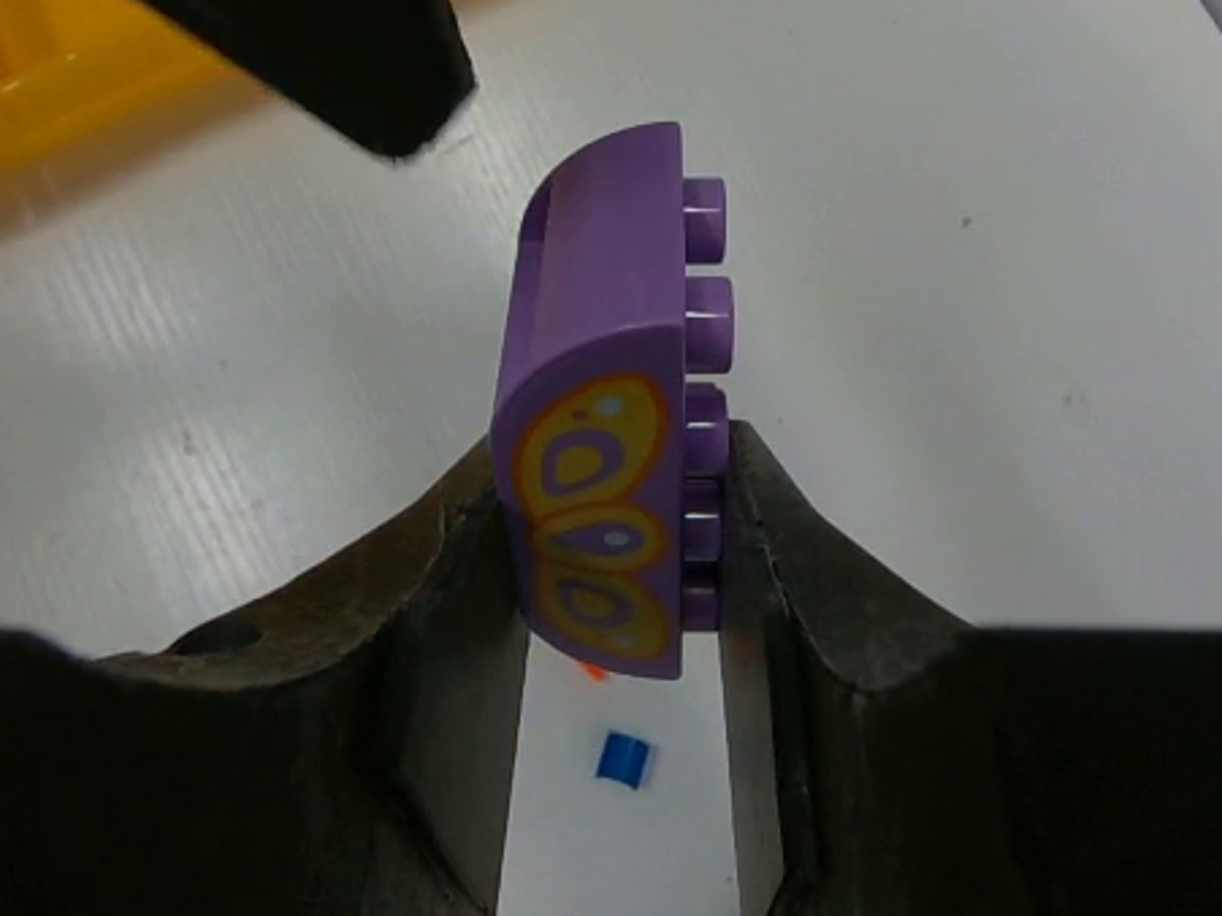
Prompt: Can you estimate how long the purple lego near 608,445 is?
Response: 64 millimeters

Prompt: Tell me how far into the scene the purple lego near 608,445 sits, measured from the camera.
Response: 103 millimeters

